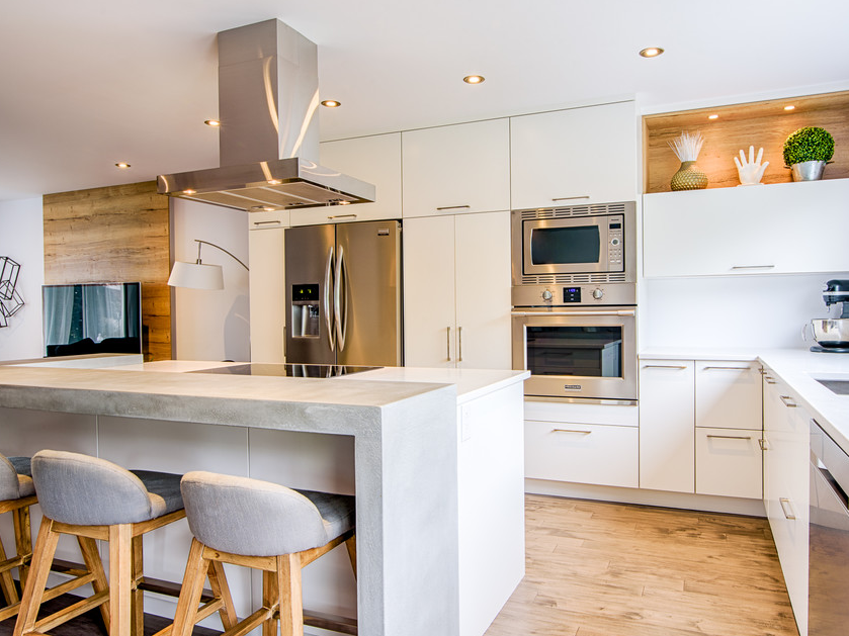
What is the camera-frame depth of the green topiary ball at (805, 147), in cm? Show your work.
Edges: (783, 146), (834, 146)
True size across the view ≈ 27.7 cm
Size in the image = 834 − 783 = 51 px
Focal length ≈ 610 px
Distance from the camera = focal length × true size ÷ size in the image = 610 × 27.7 ÷ 51 = 331.3 cm
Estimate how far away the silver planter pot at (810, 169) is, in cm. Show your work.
Edges: (790, 166), (826, 164)
True size across the view ≈ 19.7 cm
Size in the image = √((826 − 790)² + (166 − 164)²) = 36 px
Distance from the camera = focal length × true size ÷ size in the image = 610 × 19.7 ÷ 36 = 333.8 cm
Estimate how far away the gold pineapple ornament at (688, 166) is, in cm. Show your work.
Edges: (685, 132), (689, 190)
True size across the view ≈ 33.8 cm
Size in the image = √((689 − 685)² + (190 − 132)²) = 58 px
Distance from the camera = focal length × true size ÷ size in the image = 610 × 33.8 ÷ 58 = 355.5 cm
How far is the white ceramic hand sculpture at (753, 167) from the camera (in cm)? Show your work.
Edges: (751, 145), (751, 185)
True size across the view ≈ 22.4 cm
Size in the image = 185 − 145 = 40 px
Distance from the camera = focal length × true size ÷ size in the image = 610 × 22.4 ÷ 40 = 341.6 cm
